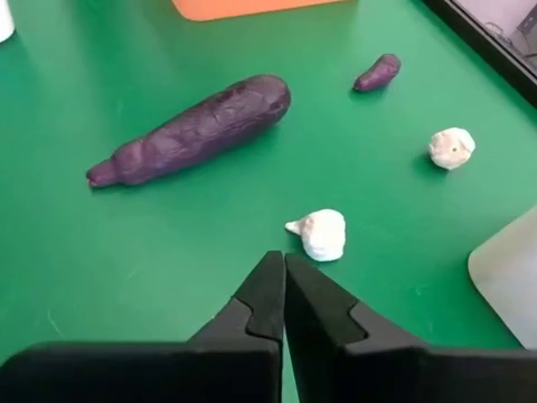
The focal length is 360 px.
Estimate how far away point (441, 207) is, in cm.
29.3
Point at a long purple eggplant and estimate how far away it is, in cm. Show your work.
Pixel: (234, 115)
Edge pixels: (98, 187), (286, 88)
Size in pixels = √((286 − 98)² + (187 − 88)²) = 212 px
Actual size ≈ 15.4 cm
Distance from the camera = focal length × actual size / size in pixels = 360 × 15.4 / 212 = 26.2 cm
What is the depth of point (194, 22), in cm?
35.6
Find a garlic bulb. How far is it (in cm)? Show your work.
Pixel: (319, 228)
Edge pixels: (311, 214), (330, 259)
Size in pixels = √((330 − 311)² + (259 − 214)²) = 49 px
Actual size ≈ 3.4 cm
Distance from the camera = focal length × actual size / size in pixels = 360 × 3.4 / 49 = 25.0 cm
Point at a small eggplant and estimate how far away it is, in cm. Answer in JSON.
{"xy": [378, 76], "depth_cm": 34.0}
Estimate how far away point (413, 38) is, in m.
0.41
